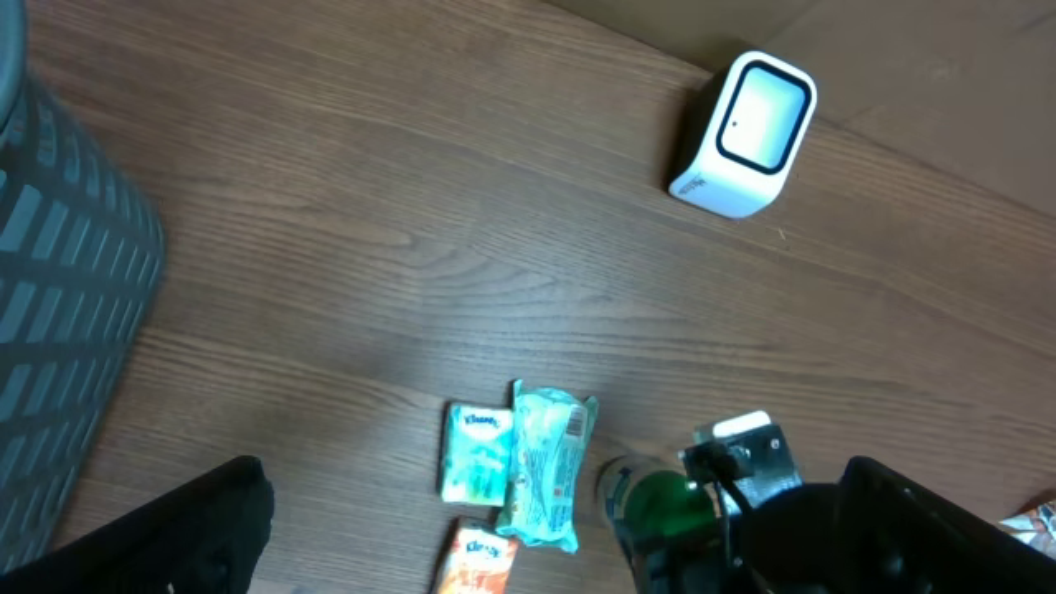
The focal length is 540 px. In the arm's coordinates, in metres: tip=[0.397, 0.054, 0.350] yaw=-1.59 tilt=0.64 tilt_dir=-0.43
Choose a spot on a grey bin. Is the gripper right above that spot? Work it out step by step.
Grey bin: pixel (83, 240)
Where the gripper would land: (403, 389)
Error right in the picture ≈ -0.168 m
Error up in the picture ≈ 0.080 m
Picture right, in the arm's axes = (cos(yaw), sin(yaw)) = (cos(-1.59), sin(-1.59)) = (-0.019, -1.000)
Picture up, in the arm's axes = (-sin(yaw), cos(yaw)) = (1.000, -0.019)
Move = error right × picture right + error up × picture up = -0.168 × (-0.019, -1.000) + 0.080 × (1.000, -0.019) = (0.083, 0.166) m
Goal = tip + move = (0.397, 0.054) + (0.083, 0.166) = (0.480, 0.220) m
Distance to move = √(0.083² + 0.166²) = 0.186 m
Lined up (within 0.02 m)? 0.186 ≥ 0.02, so no
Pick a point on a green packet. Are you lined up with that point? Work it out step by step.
Green packet: pixel (479, 439)
Where the gripper would land: (403, 389)
Error right in the picture ≈ 0.058 m
Error up in the picture ≈ -0.037 m
Picture right, in the arm's axes = (cos(yaw), sin(yaw)) = (cos(-1.59), sin(-1.59)) = (-0.019, -1.000)
Picture up, in the arm's axes = (-sin(yaw), cos(yaw)) = (1.000, -0.019)
Move = error right × picture right + error up × picture up = 0.058 × (-0.019, -1.000) + (-0.037) × (1.000, -0.019) = (-0.038, -0.057) m
Goal = tip + move = (0.397, 0.054) + (-0.038, -0.057) = (0.359, -0.003) m
Distance to move = √((-0.038)² + (-0.057)²) = 0.069 m
Lined up (within 0.02 m)? 0.069 ≥ 0.02, so no
